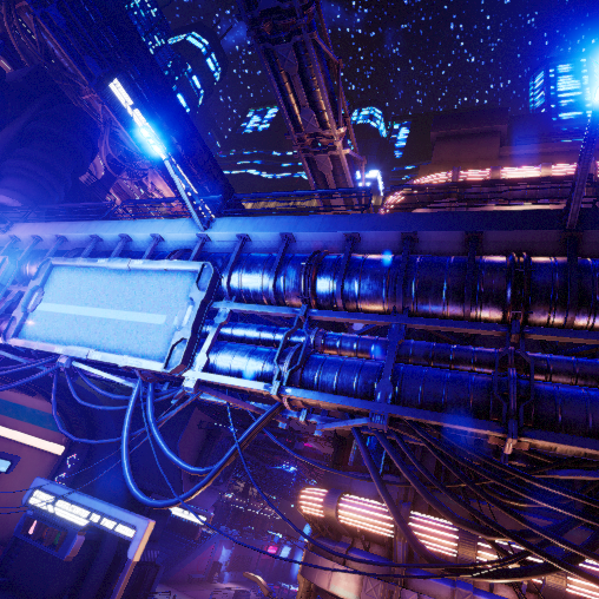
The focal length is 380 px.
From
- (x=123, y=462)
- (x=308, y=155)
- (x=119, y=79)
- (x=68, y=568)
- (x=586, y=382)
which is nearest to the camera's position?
(x=586, y=382)

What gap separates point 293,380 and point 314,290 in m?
2.39

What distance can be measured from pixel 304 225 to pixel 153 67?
44.9 m

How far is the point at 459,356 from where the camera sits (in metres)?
8.78

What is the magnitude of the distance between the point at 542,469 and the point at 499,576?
2.21 meters

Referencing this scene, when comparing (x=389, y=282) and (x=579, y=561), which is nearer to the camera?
(x=579, y=561)

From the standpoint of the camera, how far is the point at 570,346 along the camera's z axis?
430 inches

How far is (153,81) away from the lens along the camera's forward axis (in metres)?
46.2

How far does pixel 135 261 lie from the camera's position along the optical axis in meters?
11.7

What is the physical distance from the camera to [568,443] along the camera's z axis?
20.3 ft

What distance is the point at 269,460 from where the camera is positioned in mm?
36258

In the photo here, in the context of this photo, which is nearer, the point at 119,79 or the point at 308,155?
the point at 308,155

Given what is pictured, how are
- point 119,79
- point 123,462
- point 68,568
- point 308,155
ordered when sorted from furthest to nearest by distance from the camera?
point 119,79 → point 68,568 → point 308,155 → point 123,462

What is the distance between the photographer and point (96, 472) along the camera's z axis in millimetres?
28766

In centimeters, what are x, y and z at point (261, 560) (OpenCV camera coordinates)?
(-533, 3772, 5434)

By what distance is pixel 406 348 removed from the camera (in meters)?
9.39

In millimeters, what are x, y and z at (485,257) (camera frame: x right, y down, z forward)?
(4386, -983, 8569)

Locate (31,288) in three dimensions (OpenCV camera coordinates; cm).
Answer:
(-873, -36, 1313)

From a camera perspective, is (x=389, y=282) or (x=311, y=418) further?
(x=311, y=418)

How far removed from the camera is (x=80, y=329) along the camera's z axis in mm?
11550

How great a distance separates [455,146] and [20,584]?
38.0 meters

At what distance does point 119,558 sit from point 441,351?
3025 cm

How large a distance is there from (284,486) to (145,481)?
20640 mm
